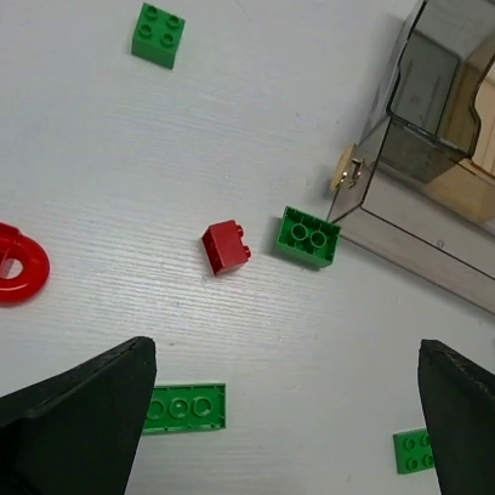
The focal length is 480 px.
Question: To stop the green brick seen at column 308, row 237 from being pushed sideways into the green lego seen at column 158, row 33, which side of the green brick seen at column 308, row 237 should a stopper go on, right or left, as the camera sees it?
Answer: Left

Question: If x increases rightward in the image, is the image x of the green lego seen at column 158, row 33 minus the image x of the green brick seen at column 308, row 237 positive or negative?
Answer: Negative

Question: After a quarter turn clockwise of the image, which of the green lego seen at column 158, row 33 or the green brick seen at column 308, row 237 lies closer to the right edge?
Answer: The green lego

